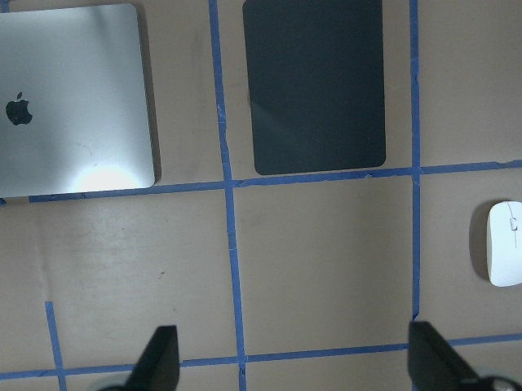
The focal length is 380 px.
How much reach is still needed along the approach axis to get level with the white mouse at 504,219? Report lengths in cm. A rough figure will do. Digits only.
31
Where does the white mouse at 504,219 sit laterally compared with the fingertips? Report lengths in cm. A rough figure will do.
right by 29
